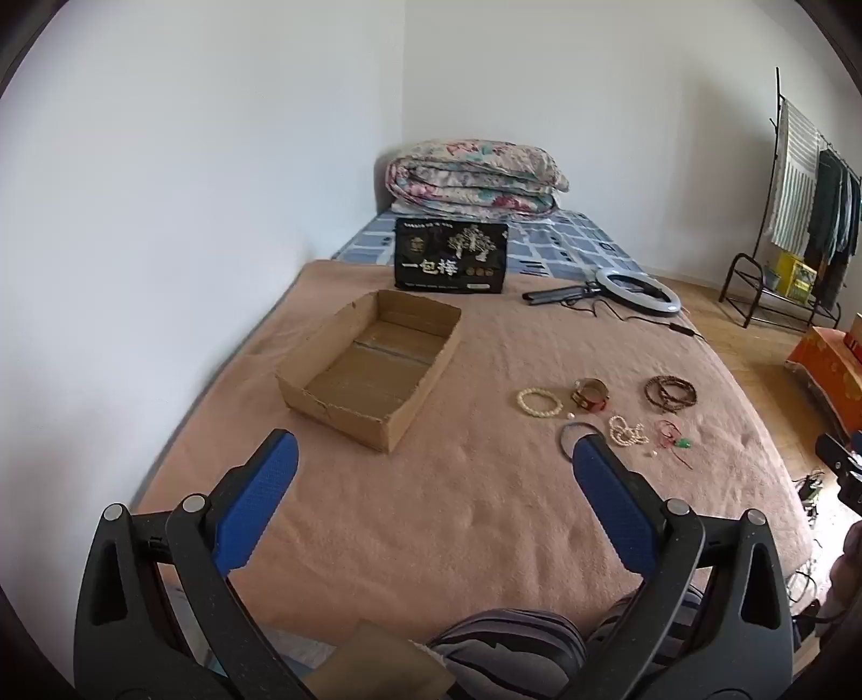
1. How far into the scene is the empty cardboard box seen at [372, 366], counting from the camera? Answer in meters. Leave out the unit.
0.481
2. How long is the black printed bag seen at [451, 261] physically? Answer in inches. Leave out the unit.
9.1
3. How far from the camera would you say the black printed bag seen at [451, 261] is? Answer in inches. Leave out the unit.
26.2
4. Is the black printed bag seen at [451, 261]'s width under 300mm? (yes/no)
Yes
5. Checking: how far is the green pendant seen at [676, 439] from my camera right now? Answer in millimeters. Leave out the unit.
368
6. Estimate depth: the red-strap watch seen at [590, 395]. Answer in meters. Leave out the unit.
0.447
